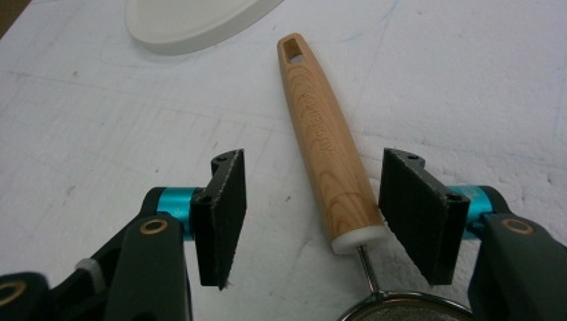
**Tell me if the handle would slide into a 5 centimeters opening without touching the sides. (Y/N)**
Y

**How far back from the lens is the handle (cm)? Roughly is fine. Number only.**
10

